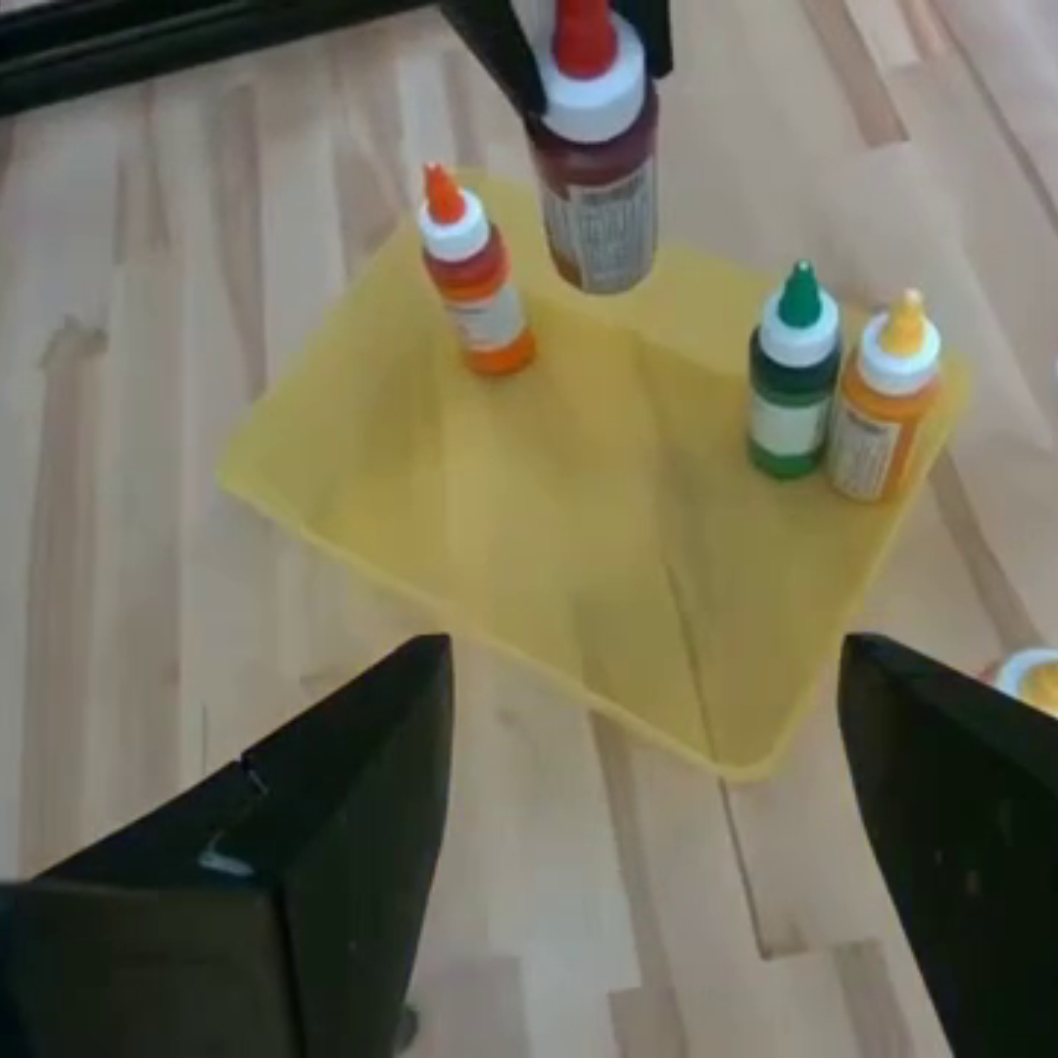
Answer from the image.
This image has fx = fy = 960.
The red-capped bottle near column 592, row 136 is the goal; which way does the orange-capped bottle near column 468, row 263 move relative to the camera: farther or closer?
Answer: closer
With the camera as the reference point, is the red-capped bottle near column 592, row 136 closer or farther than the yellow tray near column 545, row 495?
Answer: closer
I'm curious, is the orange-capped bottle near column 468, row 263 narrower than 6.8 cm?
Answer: yes
